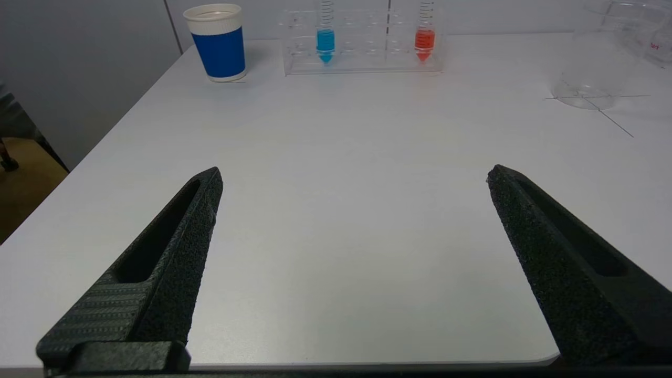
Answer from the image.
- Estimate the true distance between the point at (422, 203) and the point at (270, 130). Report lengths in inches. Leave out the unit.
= 7.9
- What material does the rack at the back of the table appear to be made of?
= The rack appears to be made of clear plastic.
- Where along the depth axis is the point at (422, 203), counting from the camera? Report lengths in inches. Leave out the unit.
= 12.0
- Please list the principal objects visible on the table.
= Blue and white cup, clear rack, two tubes with blue and red contents, clear container
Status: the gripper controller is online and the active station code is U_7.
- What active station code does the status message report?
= The status message reports the active station code as U_7.
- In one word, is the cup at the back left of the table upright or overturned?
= Upright
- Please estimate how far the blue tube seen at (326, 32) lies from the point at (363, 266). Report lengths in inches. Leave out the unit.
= 15.1
